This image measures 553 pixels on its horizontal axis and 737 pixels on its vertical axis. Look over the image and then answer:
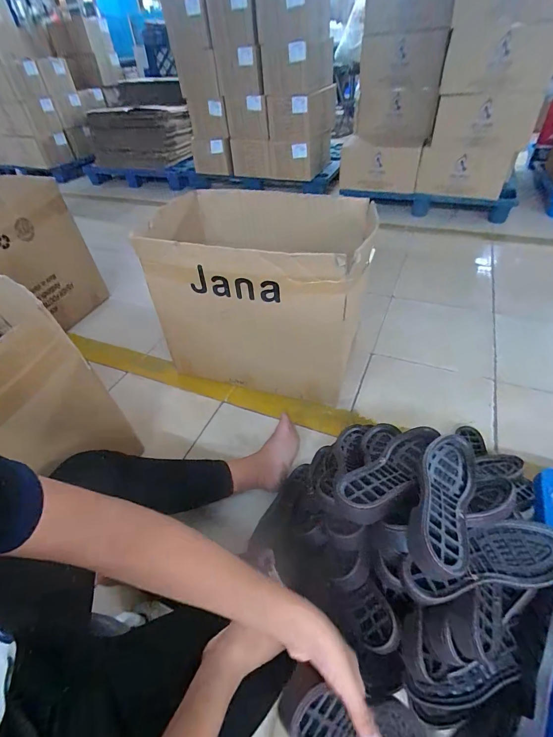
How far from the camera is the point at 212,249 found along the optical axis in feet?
2.69

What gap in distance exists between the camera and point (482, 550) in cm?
51.6

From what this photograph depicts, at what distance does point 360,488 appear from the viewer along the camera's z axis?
530 mm

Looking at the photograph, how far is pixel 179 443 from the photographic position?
998 millimetres

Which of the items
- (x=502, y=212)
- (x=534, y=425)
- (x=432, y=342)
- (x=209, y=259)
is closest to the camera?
(x=209, y=259)

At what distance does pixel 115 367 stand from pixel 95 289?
54.8 cm

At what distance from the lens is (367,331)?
4.337 ft

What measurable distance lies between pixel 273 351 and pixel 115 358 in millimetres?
716

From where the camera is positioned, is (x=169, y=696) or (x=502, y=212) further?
(x=502, y=212)

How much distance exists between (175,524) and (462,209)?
2.26 meters

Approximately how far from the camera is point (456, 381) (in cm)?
114.3

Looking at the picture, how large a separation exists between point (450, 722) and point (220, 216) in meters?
1.33

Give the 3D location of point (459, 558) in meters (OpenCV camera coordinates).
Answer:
(0.230, 0.240, 0.436)

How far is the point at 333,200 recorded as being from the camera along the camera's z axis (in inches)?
40.26

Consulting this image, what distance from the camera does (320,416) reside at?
3.555 ft

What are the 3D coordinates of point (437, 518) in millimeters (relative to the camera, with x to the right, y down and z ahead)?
(219, 204, 469)

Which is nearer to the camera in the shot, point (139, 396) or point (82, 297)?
point (139, 396)

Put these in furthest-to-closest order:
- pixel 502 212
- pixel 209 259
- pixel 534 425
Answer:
pixel 502 212 > pixel 534 425 > pixel 209 259

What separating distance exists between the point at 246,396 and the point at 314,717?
82.5 centimetres

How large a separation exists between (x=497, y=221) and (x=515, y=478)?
170.4 centimetres

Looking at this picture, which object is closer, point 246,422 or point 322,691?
point 322,691

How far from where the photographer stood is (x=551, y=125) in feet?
6.38

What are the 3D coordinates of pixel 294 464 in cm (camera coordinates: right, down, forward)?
(4.9, 26.2, 94.1)
